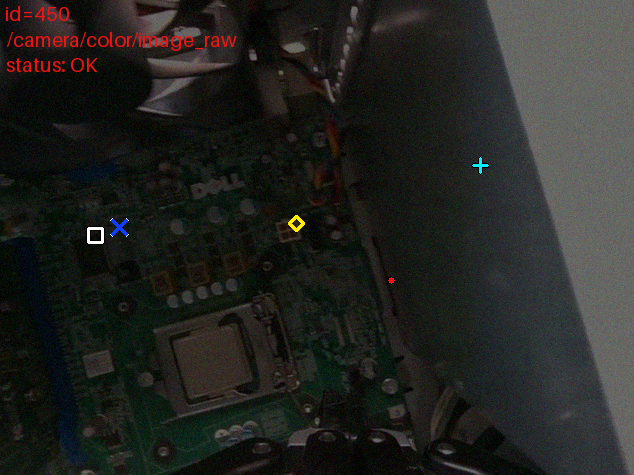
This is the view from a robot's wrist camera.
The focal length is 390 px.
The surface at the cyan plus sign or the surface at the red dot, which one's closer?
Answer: The surface at the cyan plus sign, by the look of it.
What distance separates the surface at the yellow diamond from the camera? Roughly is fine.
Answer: Around 191 mm.
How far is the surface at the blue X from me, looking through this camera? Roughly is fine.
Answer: It's about 198 mm away.
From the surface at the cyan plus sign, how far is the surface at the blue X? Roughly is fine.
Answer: I get 179 mm.
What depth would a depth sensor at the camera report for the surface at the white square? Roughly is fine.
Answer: Approximately 196 mm.
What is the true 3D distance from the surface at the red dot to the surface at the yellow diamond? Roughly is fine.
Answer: About 61 mm apart.
